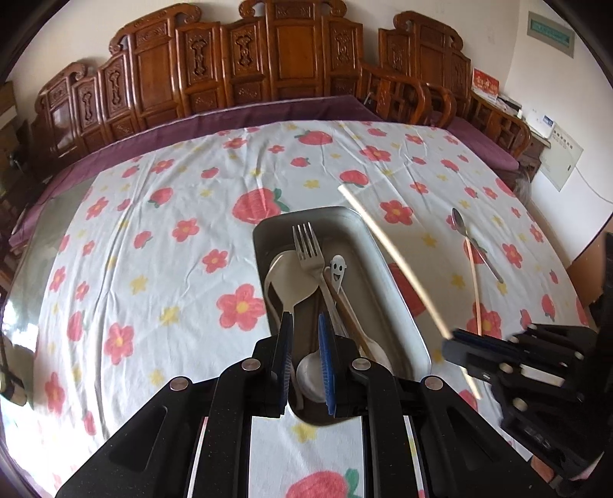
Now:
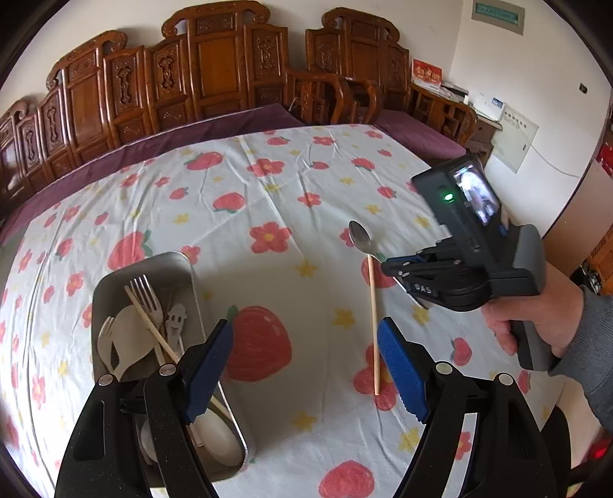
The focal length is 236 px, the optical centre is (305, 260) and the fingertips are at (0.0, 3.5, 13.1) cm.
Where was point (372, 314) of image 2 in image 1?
[474, 281]
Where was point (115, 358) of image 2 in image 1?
[275, 298]
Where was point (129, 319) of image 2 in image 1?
[285, 264]
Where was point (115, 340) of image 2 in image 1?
[273, 281]
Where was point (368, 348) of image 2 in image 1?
[473, 304]
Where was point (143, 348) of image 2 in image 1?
[304, 291]
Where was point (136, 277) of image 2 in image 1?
[300, 223]
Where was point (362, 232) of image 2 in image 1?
[460, 220]
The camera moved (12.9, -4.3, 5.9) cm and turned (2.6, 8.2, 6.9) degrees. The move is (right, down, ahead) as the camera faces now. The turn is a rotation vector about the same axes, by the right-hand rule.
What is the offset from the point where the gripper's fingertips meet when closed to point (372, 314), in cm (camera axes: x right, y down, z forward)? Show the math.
In image 1: (474, 281)
Lens distortion: too large to triangulate
Depth by eye ~ 24.2 cm
Right of the camera ~ 7.2 cm
Down from the camera ~ 5.8 cm
Offset = (right, down, depth) - fingertips = (7.2, 5.8, 24.2) - (0.0, 3.5, 13.1) = (7.2, 2.3, 11.1) cm
If I closed now, would that point be between the fingertips? no
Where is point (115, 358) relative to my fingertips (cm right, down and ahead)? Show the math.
In image 1: (275, 298)
Lens distortion: too large to triangulate
Depth by eye ~ 16.0 cm
Right of the camera ~ -18.7 cm
Down from the camera ~ 9.6 cm
Offset = (right, down, depth) - fingertips = (-18.7, 9.6, 16.0) - (0.0, 3.5, 13.1) = (-18.7, 6.1, 2.9) cm
If I closed now, would that point be between the fingertips? no
